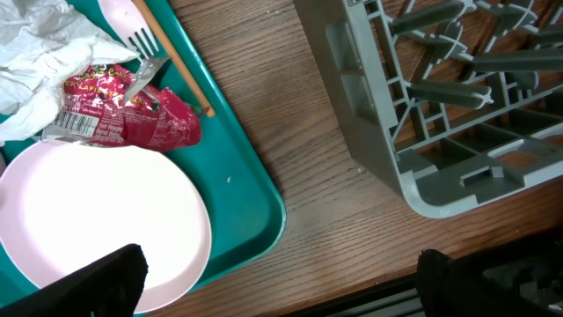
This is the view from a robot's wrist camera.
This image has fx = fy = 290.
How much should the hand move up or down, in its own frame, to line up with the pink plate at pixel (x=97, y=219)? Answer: down: 10.0 centimeters
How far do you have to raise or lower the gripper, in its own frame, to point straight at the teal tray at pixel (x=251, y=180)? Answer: down: 6.3 centimeters
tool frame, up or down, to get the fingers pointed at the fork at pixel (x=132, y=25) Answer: up
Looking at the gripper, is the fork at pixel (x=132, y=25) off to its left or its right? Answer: left
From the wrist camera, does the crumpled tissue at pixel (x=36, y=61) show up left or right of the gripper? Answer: left
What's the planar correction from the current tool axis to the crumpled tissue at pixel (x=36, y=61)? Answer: left: 16.7 centimeters and up: 4.7 centimeters
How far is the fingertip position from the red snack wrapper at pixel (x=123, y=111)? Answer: about 20.1 centimeters
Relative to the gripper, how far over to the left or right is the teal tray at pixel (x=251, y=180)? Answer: left: 2.9 centimeters
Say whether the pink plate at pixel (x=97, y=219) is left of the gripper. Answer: yes
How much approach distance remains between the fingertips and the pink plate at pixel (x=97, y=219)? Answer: about 14.8 centimeters
